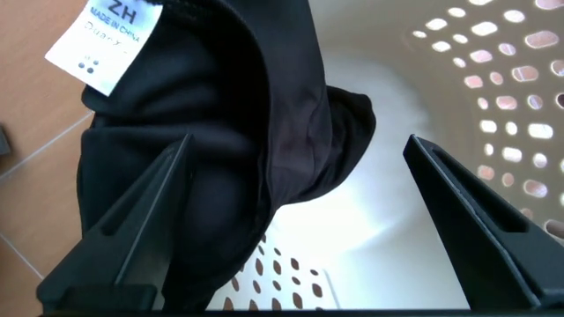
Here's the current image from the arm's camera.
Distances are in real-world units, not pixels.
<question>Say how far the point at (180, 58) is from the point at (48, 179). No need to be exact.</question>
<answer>448 millimeters</answer>
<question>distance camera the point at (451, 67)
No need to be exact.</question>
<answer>347 millimeters</answer>
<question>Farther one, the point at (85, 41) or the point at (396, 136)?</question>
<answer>the point at (396, 136)</answer>
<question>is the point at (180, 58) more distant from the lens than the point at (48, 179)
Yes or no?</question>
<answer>no</answer>
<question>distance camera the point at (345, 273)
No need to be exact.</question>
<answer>395 millimeters</answer>
